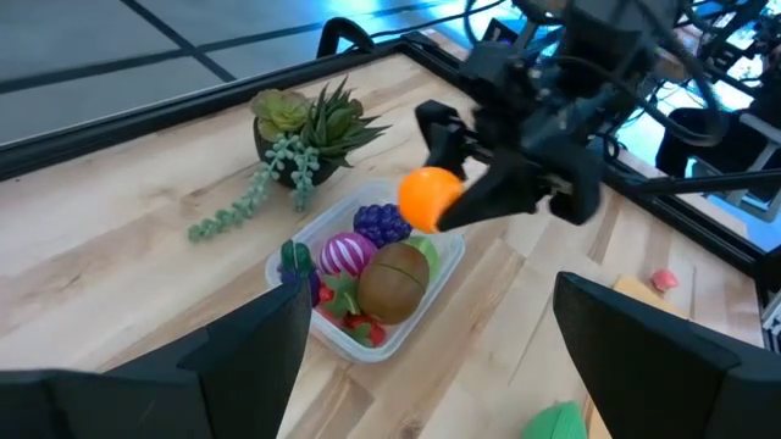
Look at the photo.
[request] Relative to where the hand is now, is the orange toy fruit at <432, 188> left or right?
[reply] right
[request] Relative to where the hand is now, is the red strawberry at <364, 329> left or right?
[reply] left
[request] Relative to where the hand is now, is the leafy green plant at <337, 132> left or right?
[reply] left
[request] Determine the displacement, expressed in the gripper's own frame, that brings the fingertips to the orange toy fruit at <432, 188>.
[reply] 0.7 inches to the right, 0.9 inches down and 7.7 inches forward
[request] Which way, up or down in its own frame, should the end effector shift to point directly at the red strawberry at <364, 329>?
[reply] down
